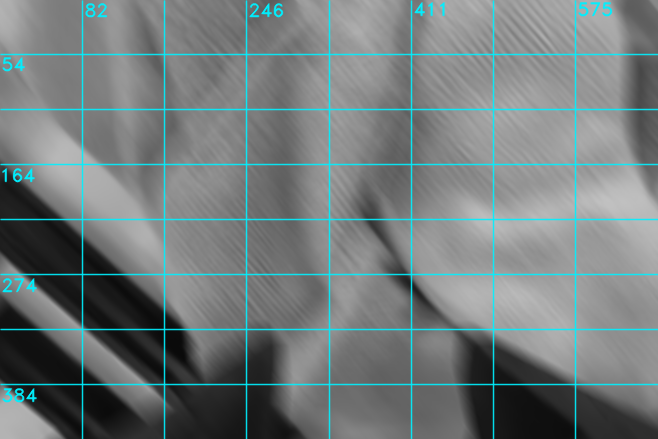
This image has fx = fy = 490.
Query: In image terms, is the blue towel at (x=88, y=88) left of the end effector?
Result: Yes.
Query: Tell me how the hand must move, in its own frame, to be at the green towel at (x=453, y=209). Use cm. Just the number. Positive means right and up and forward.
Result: [+2.5, +2.4, +4.4]
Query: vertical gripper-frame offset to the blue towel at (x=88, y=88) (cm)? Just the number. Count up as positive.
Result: +5.8
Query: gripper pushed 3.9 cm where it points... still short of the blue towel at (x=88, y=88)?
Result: Yes.
